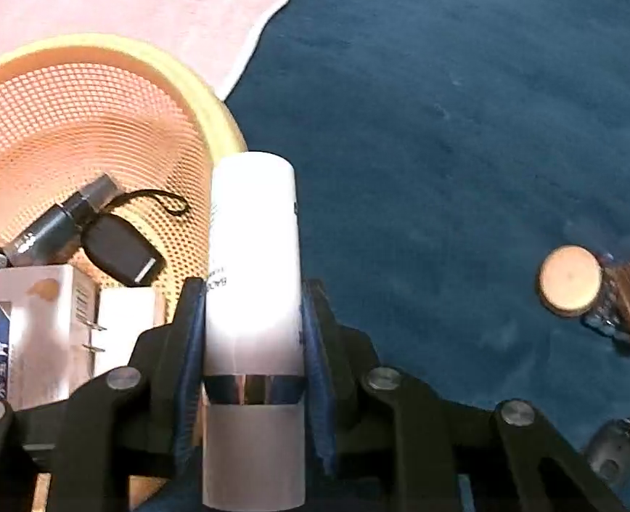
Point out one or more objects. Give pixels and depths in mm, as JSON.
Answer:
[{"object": "dark tube", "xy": [63, 224], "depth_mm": 251}, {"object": "basket", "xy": [139, 67], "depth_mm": 201}, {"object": "blue blanket", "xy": [509, 89], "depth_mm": 297}, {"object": "black key fob", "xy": [121, 253], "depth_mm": 256}, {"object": "white cylindrical tube", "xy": [253, 300], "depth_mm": 106}, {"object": "round wooden disc", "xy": [571, 279], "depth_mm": 224}]

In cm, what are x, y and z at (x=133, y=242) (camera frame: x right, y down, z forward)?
(-11.0, -0.6, 25.8)

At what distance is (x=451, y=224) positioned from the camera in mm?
260

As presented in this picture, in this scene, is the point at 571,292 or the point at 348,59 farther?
the point at 348,59

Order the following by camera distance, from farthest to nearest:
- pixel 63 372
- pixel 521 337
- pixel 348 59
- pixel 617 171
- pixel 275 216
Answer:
1. pixel 348 59
2. pixel 617 171
3. pixel 521 337
4. pixel 63 372
5. pixel 275 216

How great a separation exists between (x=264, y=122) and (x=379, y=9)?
158 mm

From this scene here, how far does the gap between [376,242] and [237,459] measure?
0.590 feet

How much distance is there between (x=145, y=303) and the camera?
0.24m

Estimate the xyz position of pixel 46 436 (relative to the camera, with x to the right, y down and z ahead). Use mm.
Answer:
(-46, 34, 65)

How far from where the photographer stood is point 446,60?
312mm

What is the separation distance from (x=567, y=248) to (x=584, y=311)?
1.49 inches

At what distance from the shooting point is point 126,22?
36.1 cm

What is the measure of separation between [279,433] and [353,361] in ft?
0.09

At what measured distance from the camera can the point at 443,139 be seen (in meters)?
0.28

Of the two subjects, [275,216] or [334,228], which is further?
[334,228]

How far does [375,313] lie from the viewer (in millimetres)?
242

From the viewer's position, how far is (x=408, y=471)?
2.39 inches

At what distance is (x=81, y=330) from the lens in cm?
22.3
